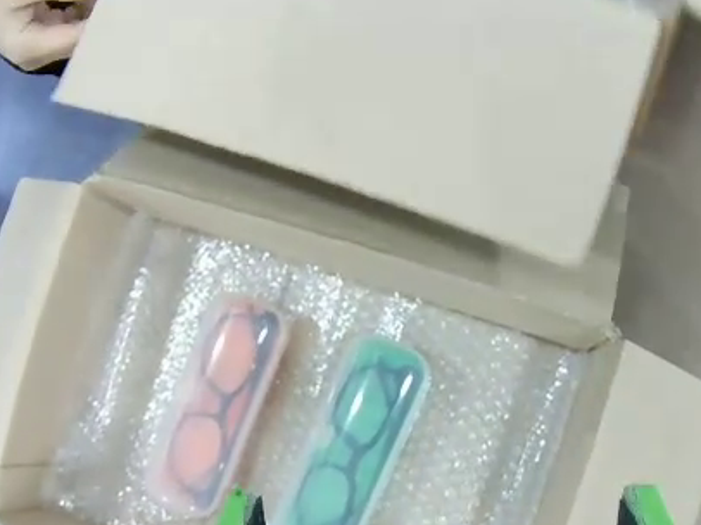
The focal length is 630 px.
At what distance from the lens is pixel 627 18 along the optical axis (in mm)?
260

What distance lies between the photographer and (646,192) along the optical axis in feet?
1.374

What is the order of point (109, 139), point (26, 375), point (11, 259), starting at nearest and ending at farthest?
1. point (26, 375)
2. point (11, 259)
3. point (109, 139)

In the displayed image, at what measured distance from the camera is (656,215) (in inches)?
16.27

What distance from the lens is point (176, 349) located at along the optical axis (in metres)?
0.458

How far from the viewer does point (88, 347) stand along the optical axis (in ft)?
1.549

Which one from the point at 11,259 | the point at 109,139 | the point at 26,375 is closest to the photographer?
the point at 26,375

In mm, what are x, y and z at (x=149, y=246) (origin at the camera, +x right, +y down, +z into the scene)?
(-160, -15, 482)

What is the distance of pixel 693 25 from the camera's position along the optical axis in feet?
1.445

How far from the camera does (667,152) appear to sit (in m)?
0.422

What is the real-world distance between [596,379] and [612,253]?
0.078 metres

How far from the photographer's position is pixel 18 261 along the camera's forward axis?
0.415 metres

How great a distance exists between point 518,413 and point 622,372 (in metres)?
0.097

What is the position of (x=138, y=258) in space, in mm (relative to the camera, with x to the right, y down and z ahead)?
(-169, -6, 482)

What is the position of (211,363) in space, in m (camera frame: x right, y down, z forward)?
(-0.103, 0.072, 0.450)

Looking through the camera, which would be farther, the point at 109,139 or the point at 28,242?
the point at 109,139

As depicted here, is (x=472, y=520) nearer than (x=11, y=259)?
Yes

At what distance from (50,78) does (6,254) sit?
153.4 centimetres

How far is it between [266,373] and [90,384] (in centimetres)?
15.3

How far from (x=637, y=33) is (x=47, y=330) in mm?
400

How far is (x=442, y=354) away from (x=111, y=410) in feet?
0.851

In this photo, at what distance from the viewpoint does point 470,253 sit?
37.3 centimetres

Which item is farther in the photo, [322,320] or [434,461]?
[322,320]
